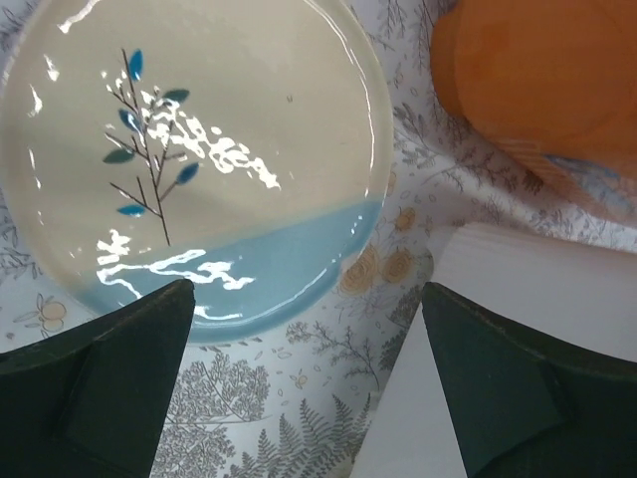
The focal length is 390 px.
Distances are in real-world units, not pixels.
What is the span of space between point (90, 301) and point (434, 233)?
9.88 inches

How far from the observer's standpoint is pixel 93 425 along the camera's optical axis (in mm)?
83

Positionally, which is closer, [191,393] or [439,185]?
[191,393]

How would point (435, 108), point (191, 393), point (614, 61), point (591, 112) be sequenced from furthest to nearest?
1. point (435, 108)
2. point (191, 393)
3. point (591, 112)
4. point (614, 61)

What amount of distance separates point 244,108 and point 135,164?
2.51 inches

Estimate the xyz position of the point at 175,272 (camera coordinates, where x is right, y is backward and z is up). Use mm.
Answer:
(-75, -218, -17)

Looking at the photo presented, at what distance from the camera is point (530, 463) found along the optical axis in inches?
3.05

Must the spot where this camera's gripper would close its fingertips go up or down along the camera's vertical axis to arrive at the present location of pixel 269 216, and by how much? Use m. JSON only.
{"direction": "up", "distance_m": 0.034}

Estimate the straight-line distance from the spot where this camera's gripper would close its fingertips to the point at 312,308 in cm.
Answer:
13.3

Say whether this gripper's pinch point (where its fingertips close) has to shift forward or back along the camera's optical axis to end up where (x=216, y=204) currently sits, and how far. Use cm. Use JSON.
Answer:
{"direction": "forward", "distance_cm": 6.9}

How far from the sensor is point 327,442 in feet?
1.099

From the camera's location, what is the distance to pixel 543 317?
0.734 ft

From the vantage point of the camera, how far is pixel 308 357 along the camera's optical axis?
0.956ft

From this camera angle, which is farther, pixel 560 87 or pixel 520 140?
pixel 520 140

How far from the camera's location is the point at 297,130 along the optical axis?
0.230 metres

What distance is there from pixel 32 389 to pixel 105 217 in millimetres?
141

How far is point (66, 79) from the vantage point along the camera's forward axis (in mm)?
165

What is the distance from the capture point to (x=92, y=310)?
19.9cm

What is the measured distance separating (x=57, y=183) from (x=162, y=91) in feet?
0.211

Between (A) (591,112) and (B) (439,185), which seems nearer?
(A) (591,112)

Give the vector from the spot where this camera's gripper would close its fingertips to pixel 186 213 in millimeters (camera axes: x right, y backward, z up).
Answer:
(-66, -61, 34)

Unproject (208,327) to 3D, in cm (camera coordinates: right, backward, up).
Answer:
(-6.2, -23.6, -5.1)

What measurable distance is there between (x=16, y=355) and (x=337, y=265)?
20.2 centimetres

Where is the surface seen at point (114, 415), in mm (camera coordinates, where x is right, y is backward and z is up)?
(-46, -92, -41)

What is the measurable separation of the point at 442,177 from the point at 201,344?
218 mm

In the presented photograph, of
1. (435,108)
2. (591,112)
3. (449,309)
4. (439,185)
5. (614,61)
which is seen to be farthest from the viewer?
(439,185)

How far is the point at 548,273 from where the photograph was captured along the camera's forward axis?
231mm
